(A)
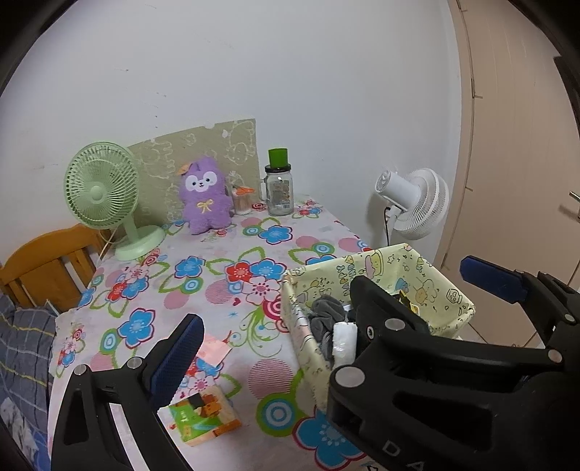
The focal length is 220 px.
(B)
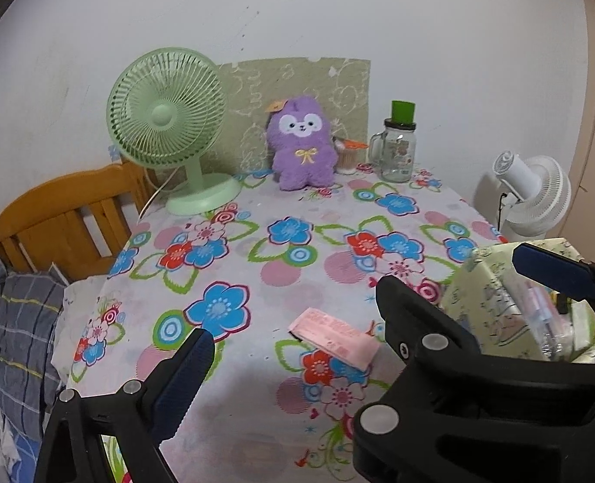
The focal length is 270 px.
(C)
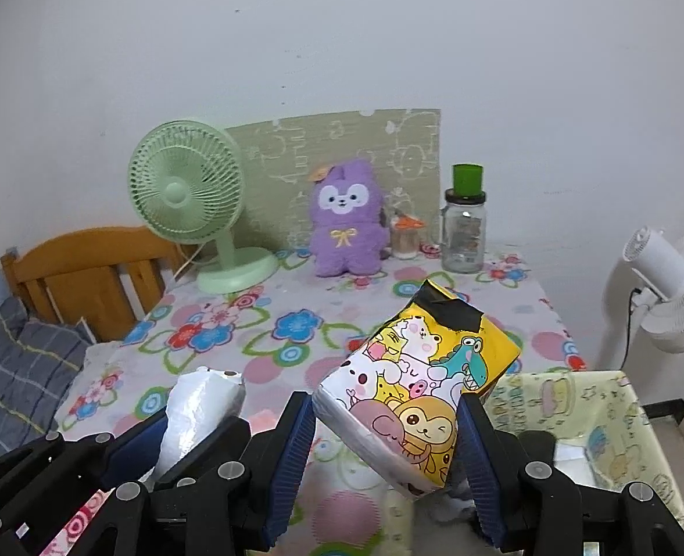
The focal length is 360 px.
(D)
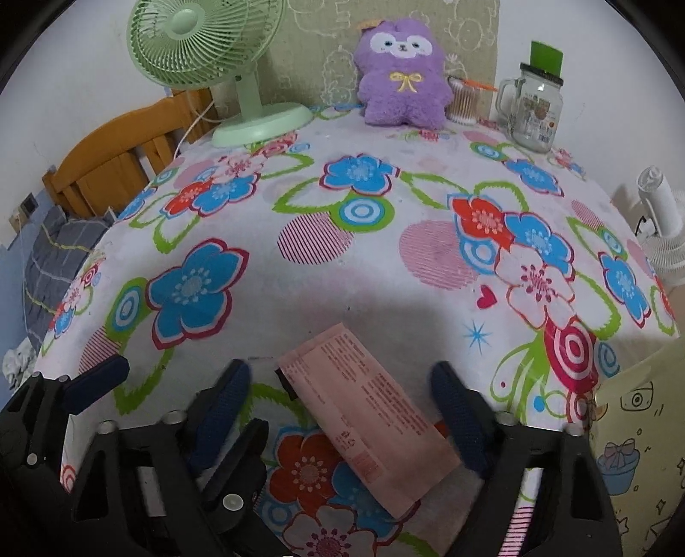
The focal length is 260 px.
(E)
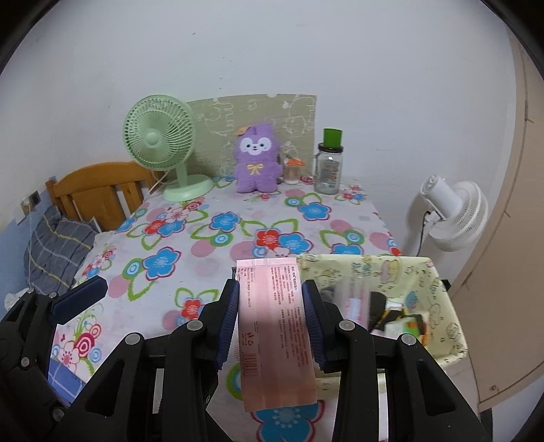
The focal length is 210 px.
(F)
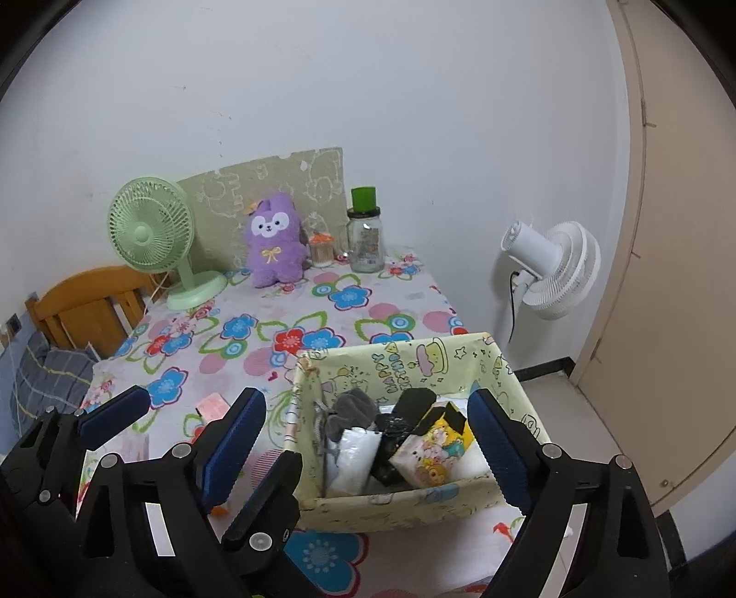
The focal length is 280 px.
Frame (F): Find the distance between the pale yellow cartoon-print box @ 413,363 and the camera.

28 cm.

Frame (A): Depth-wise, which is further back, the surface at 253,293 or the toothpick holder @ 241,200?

The toothpick holder @ 241,200.

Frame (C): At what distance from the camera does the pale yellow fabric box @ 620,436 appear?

20 cm.

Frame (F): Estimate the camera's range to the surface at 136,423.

29 cm.

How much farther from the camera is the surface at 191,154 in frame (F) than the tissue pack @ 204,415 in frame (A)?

35 cm.

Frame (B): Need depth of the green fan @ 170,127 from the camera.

36 cm.

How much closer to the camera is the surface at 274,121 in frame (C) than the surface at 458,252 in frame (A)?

36 cm.

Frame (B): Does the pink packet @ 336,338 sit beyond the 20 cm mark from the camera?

Yep.

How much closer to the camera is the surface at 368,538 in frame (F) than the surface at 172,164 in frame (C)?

29 cm.

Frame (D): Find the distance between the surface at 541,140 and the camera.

26 cm.

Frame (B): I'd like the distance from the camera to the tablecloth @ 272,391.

22 cm.

